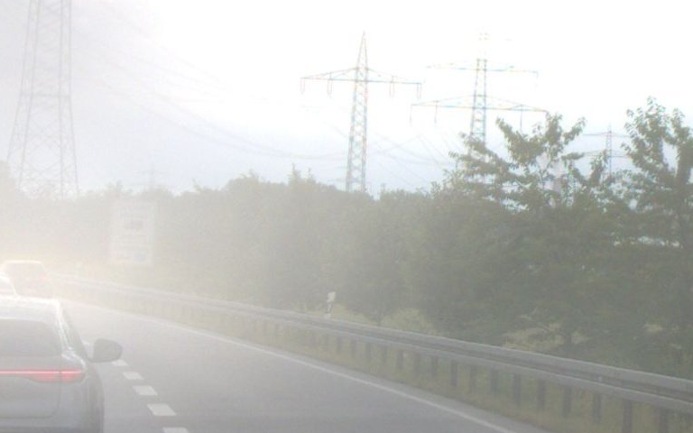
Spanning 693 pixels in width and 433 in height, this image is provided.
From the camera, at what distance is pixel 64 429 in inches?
732

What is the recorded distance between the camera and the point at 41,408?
18.7m

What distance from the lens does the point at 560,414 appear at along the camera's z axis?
3600cm

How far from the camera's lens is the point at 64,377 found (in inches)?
736

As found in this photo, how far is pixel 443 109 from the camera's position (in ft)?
110
